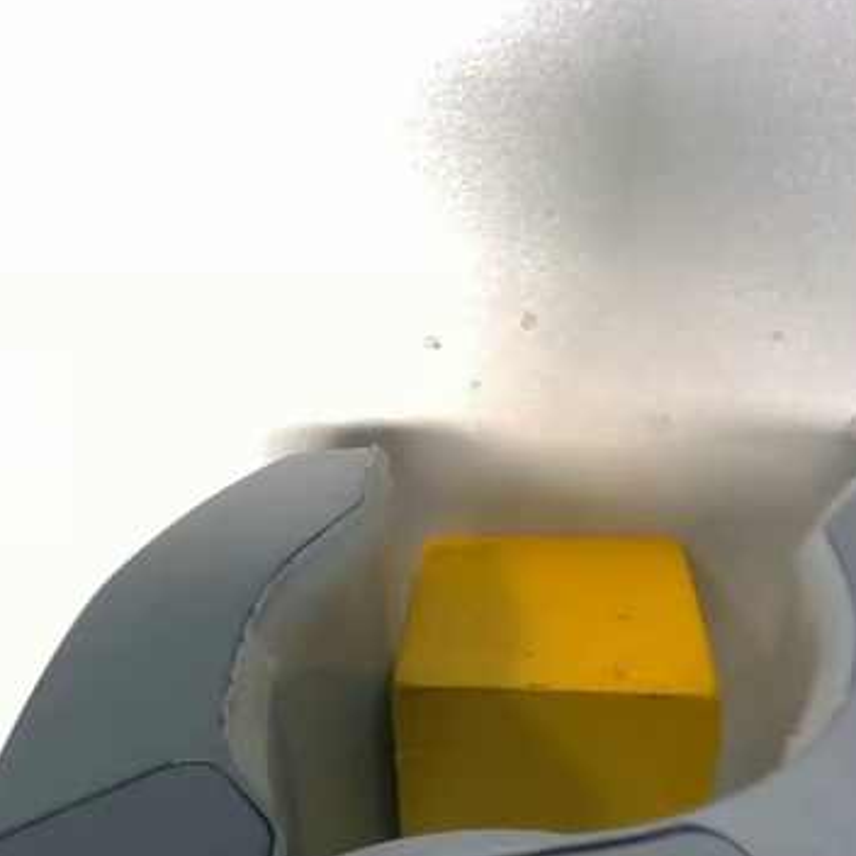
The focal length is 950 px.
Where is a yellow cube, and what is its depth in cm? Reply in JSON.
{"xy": [555, 667], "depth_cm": 12.0}
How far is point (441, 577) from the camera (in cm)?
13.8
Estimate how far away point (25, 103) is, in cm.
13.0
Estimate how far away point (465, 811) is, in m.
0.125
